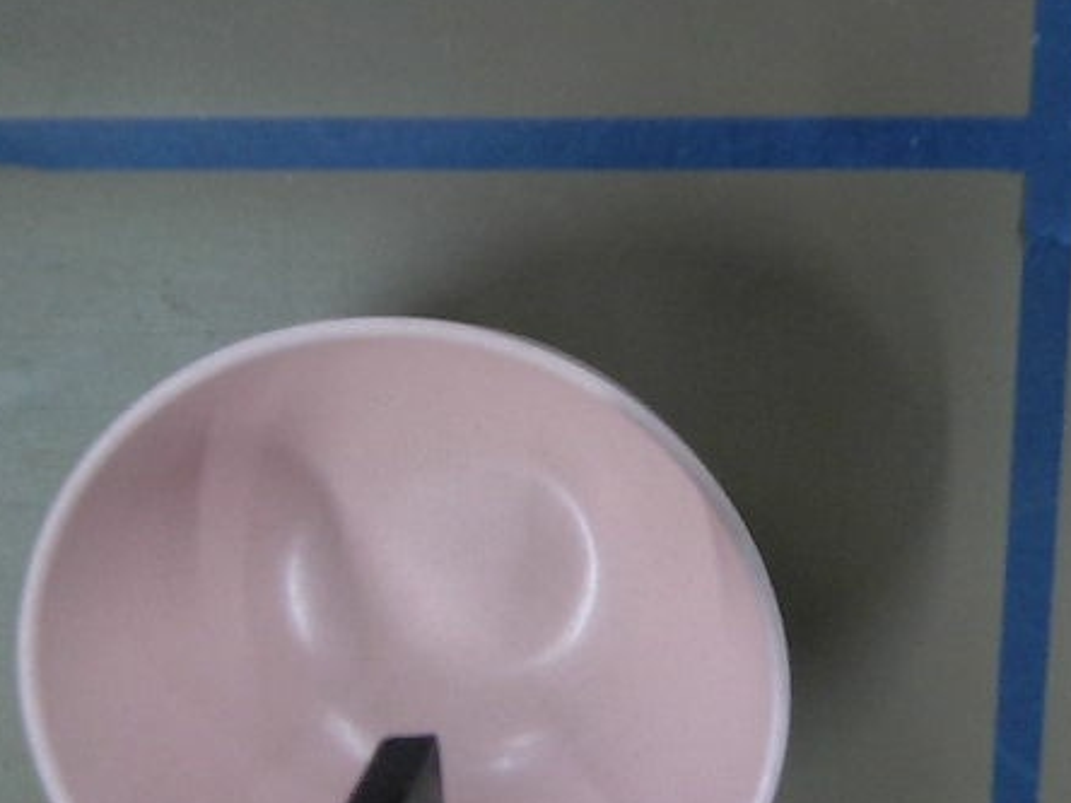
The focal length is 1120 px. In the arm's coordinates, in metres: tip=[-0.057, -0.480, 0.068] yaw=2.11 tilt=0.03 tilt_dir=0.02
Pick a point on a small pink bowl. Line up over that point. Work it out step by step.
Small pink bowl: at (358, 531)
Spot straight below the gripper: (760, 698)
Error right in the picture ≈ -0.080 m
Error up in the picture ≈ 0.015 m
Picture right, in the arm's axes = (cos(yaw), sin(yaw)) = (cos(2.11), sin(2.11)) = (-0.513, 0.858)
Picture up, in the arm's axes = (-sin(yaw), cos(yaw)) = (-0.858, -0.513)
Move = error right * picture right + error up * picture up = -0.080 * (-0.513, 0.858) + 0.015 * (-0.858, -0.513) = (0.028, -0.076) m
New position = tip + move = (-0.057, -0.480) + (0.028, -0.076) = (-0.029, -0.556) m
Length of the move = sqrt(0.028^2 + (-0.076)^2) = 0.081 m
Lined up before the move (within 0.02 m)? 0.081 >= 0.02, so no
